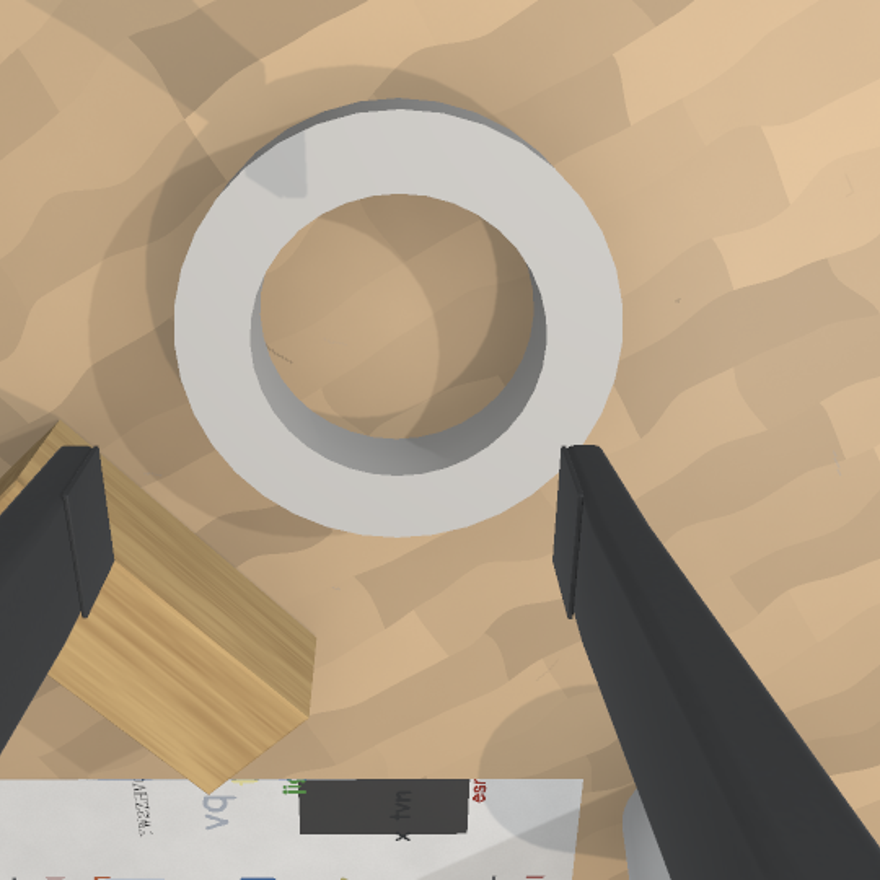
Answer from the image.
> Tell me if the tool tip is pointed at the roll of tape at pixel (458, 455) with no more than 24 mm of miss. Return a boolean.
False
> Is the block left or right of the robot hand?
left
> Point (258, 675) is the target. How far do I shift sideways and vertically to align? I need it in mm. Number only. Positive means right and up.
(-29, -105)
> Is the roll of tape still farther away than 200 mm along the line the tool tip is pointing? Return a boolean.
False
> sideways and vertical correction to aim the gripper at point (171, 662)? I need it in mm. Number only. Count right and up as positive.
(-52, -100)
> According to the camera on the gripper, do we move up or down to point at the block?
down
